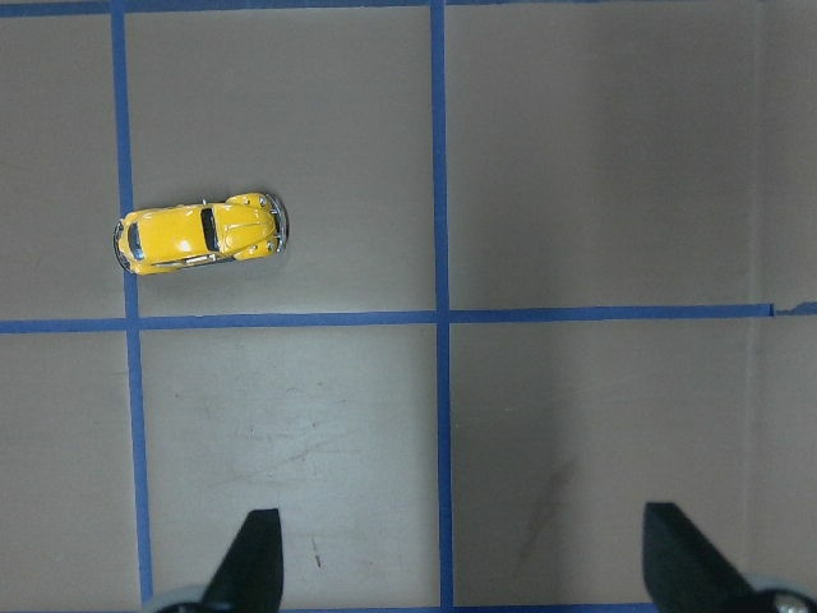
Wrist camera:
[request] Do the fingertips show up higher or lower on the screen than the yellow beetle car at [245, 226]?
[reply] The fingertips are lower in the photo.
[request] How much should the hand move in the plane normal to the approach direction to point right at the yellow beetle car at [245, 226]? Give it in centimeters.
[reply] In the gripper's own frame, pointing the fingers straight at the yellow beetle car at [245, 226] calls for a shift of 13 centimeters to the left and 9 centimeters up.
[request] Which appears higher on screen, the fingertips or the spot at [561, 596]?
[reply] The fingertips are higher in the photo.
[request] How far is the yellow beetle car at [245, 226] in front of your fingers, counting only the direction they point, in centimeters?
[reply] 28 centimeters more.
